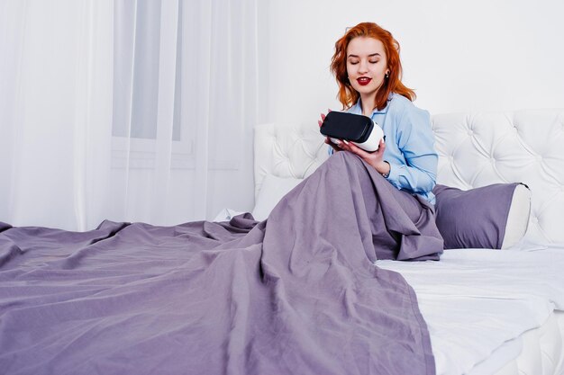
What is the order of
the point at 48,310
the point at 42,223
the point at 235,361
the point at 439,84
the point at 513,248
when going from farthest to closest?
1. the point at 439,84
2. the point at 42,223
3. the point at 513,248
4. the point at 48,310
5. the point at 235,361

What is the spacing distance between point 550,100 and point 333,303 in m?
1.43

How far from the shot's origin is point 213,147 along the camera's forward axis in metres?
2.44

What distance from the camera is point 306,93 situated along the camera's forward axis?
8.72 ft

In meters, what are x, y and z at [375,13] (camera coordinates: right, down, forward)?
(0.44, -0.82, 2.36)

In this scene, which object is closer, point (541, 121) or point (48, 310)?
point (48, 310)

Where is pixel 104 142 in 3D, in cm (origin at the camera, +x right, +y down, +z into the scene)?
(-67, -17, 189)

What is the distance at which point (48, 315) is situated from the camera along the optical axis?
2.40 ft

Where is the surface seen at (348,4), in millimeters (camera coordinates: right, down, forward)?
(327, -908, 2477)

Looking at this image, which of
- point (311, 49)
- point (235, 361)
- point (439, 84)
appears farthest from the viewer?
point (311, 49)

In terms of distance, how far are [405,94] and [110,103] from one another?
1.11 m

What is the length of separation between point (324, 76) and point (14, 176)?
152 centimetres

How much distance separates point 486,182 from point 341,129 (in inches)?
27.0

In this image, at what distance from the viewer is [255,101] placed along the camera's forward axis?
8.61ft

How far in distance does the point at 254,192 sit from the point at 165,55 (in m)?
0.86

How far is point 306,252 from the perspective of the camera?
1136 millimetres

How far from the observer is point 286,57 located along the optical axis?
9.03 feet

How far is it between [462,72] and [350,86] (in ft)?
1.56

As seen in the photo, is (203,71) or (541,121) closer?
(541,121)

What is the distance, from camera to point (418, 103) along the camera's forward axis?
220 centimetres

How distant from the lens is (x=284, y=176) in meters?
2.48

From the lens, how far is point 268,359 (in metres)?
0.63

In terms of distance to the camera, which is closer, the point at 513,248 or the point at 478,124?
the point at 513,248
